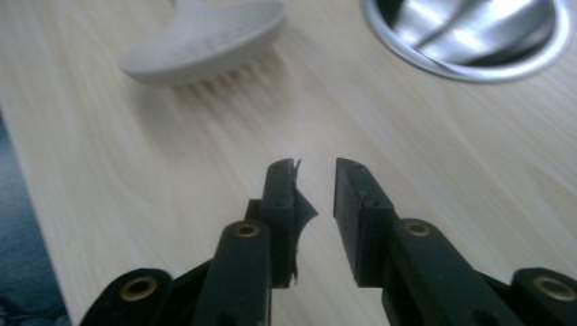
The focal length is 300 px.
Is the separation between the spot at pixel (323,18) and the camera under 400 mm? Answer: yes
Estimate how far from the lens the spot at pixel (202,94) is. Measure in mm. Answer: The spot at pixel (202,94) sits about 194 mm away.
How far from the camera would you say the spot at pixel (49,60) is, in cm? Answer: 20.6 cm from the camera.
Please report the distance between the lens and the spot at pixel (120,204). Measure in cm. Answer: 17.1 cm, roughly.
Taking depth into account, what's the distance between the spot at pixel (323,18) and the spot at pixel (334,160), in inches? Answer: Around 4.3 in.
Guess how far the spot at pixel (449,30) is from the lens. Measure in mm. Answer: It's about 200 mm away.
